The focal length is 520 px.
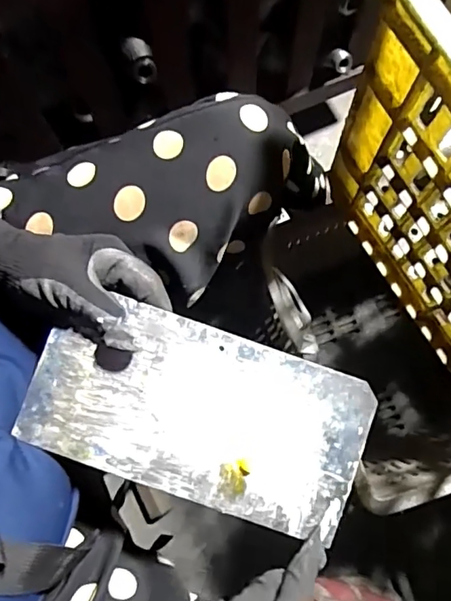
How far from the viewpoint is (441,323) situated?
0.524m

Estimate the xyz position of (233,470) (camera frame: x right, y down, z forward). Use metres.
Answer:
(0.006, 0.121, 0.376)

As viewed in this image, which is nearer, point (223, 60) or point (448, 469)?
point (448, 469)

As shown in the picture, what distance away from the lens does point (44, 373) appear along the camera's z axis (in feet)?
1.249

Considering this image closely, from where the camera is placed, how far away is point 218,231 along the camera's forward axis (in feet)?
1.421

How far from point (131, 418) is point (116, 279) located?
0.327 feet

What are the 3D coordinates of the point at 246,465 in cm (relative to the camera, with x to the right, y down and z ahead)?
(1.5, 11.7, 37.6)

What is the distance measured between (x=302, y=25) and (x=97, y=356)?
463 millimetres

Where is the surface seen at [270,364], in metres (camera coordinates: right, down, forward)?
(0.032, 0.046, 0.374)

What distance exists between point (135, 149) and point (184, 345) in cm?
16.5

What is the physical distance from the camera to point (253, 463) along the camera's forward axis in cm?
37.6

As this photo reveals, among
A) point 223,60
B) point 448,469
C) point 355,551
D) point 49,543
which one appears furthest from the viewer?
point 355,551

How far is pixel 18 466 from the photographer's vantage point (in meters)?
0.358

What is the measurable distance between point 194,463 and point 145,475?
0.035 m

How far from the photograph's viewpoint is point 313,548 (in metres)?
0.364

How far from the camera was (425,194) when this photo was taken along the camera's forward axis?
1.318ft

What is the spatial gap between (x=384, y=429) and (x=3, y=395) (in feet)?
1.953

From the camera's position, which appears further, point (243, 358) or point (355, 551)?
point (355, 551)

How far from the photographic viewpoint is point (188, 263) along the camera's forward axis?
43.4 cm

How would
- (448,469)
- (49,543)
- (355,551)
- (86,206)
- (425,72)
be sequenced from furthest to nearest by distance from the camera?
(355,551) > (448,469) > (86,206) > (49,543) > (425,72)

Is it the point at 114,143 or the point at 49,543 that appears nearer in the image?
the point at 49,543

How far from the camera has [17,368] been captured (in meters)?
0.379

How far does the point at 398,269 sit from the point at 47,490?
1.277 ft
